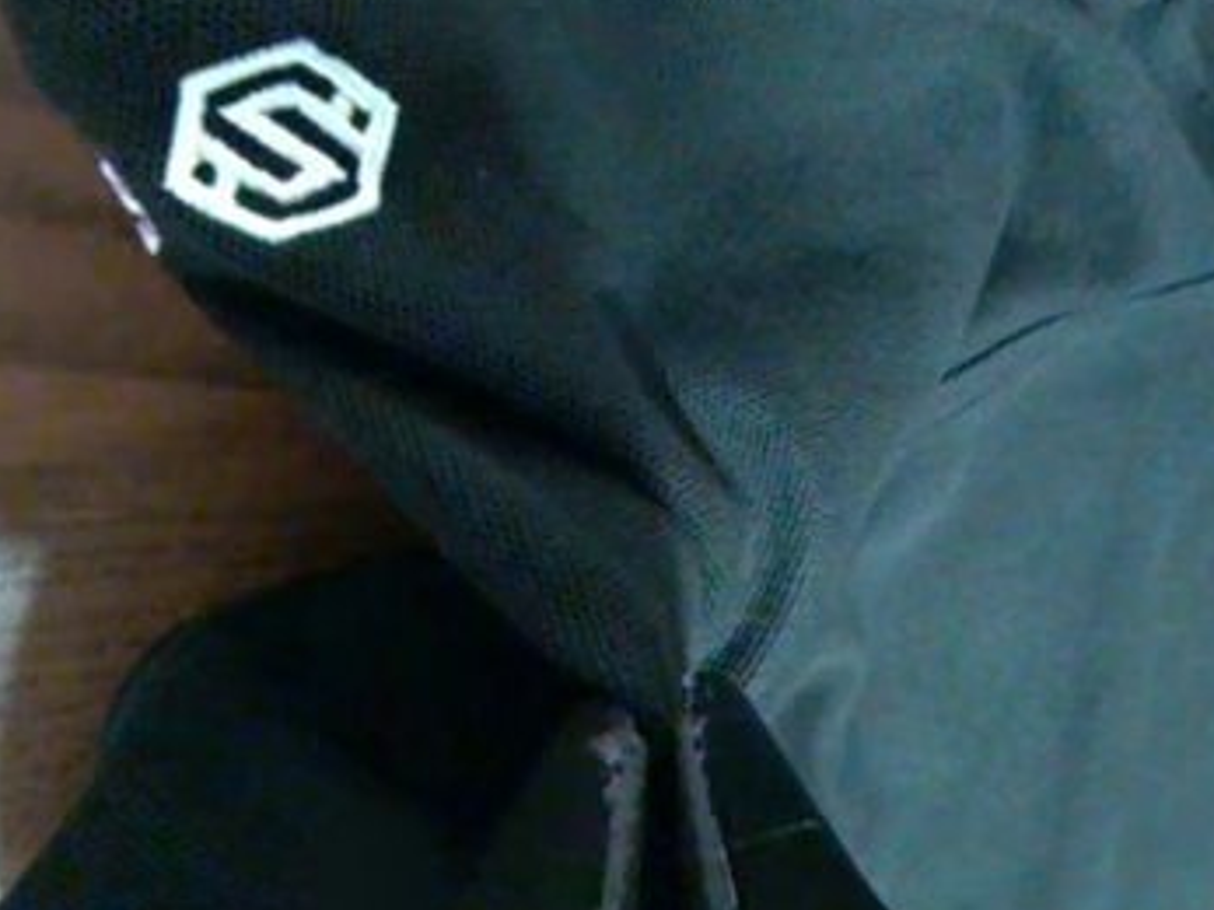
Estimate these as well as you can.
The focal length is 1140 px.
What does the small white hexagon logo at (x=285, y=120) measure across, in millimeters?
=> Approximately 21 mm.
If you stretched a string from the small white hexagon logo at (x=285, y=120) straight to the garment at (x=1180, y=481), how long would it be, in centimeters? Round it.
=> Around 16 cm.
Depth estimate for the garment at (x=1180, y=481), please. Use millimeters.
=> 192 mm.
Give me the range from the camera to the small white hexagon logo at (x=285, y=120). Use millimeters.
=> Around 114 mm.
